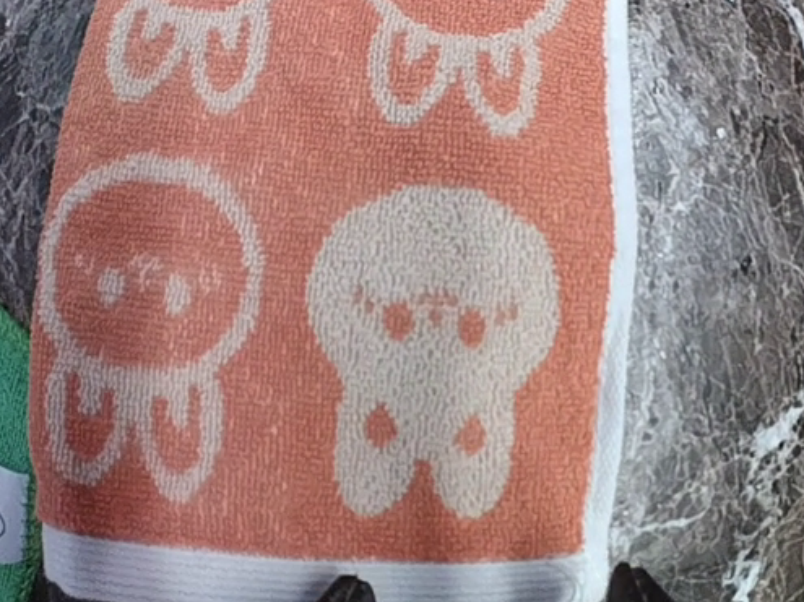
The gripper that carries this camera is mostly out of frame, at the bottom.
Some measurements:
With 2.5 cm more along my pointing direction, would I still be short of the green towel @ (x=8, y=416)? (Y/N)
N.

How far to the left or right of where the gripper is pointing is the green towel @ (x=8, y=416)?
Left by 10.9 cm.

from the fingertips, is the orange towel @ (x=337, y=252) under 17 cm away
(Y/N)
Y.

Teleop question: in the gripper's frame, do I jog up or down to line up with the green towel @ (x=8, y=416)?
Up.

